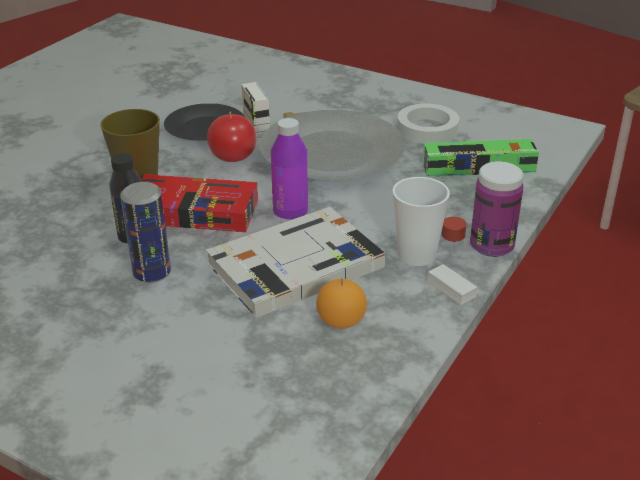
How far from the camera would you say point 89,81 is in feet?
5.755

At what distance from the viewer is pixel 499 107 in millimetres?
1651

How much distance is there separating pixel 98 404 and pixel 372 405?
31.7 cm

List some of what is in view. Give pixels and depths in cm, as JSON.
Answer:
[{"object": "block", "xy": [452, 284], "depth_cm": 118.0}]

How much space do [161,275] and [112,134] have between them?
0.273 metres

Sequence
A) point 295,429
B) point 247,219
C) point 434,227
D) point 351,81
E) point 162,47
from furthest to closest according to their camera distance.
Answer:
point 162,47 → point 351,81 → point 247,219 → point 434,227 → point 295,429

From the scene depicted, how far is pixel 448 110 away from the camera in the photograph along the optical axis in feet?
5.212

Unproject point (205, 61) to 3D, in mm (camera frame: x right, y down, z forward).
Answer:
(-236, -367, 1831)

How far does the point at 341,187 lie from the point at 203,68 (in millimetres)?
537

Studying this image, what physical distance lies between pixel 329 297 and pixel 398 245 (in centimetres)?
18.4

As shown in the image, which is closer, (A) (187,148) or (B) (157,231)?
(B) (157,231)

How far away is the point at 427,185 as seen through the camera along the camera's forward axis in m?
1.240

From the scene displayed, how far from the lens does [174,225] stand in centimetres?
132.7

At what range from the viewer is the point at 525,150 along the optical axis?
1.438 meters

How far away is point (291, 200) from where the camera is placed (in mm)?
1326

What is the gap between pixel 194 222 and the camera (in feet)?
4.328

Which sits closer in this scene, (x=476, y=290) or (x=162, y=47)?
(x=476, y=290)

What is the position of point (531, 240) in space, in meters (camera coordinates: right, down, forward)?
(0.315, 0.001, 1.324)
